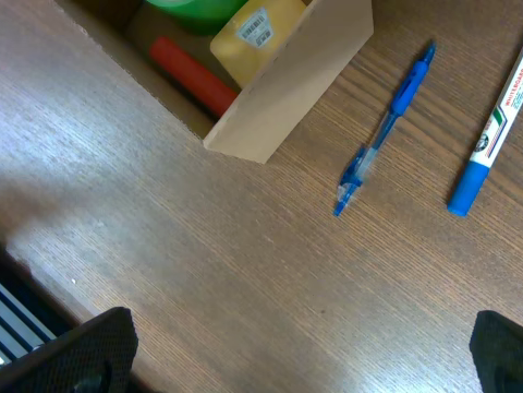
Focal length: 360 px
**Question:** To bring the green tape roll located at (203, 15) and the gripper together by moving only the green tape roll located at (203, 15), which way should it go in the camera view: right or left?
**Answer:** right

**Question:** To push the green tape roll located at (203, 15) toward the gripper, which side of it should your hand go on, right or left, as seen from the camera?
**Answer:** left

